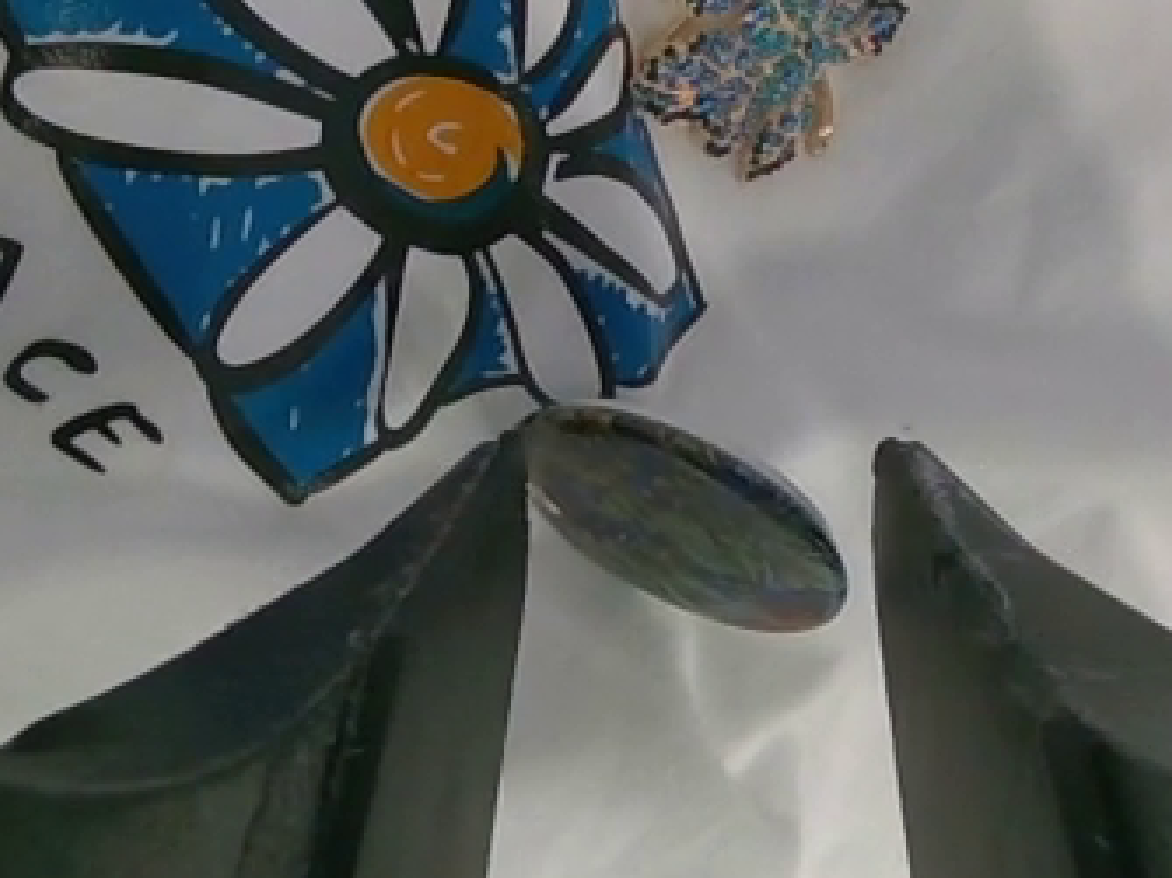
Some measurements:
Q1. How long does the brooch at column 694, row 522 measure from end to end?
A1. ~4.1 cm

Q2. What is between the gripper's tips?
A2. A shiny, dark, oval stone-like object is between the gripper's tips.

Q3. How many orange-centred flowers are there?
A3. one

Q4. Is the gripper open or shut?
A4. open

